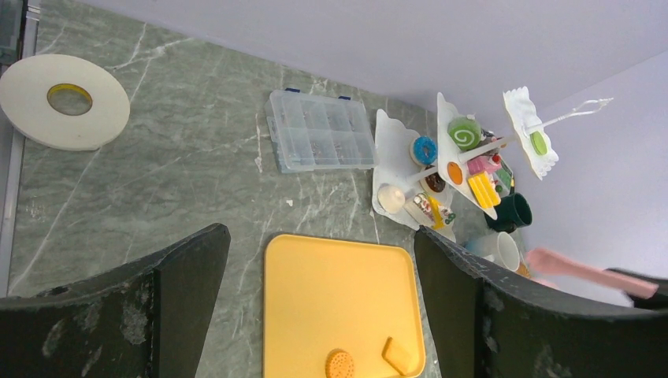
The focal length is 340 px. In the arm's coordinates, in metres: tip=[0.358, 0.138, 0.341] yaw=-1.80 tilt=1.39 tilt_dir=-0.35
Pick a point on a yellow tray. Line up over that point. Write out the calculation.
Yellow tray: pixel (339, 283)
Going straight down, the gripper lands at: (165, 308)
Gap right in the image: about 0.251 m
Gap up in the image: about 0.061 m
Image right, in the arm's axes = (cos(yaw), sin(yaw)) = (cos(-1.80), sin(-1.80)) = (-0.227, -0.974)
Image up, in the arm's axes = (-sin(yaw), cos(yaw)) = (0.974, -0.227)
Move = gap right * image right + gap up * image up = 0.251 * (-0.227, -0.974) + 0.061 * (0.974, -0.227) = (0.002, -0.258) m
New position = tip + move = (0.358, 0.138) + (0.002, -0.258) = (0.360, -0.120) m
Distance to move = sqrt(0.002^2 + (-0.258)^2) = 0.258 m
Lined up already (within 0.02 m)? 0.258 >= 0.02, so no
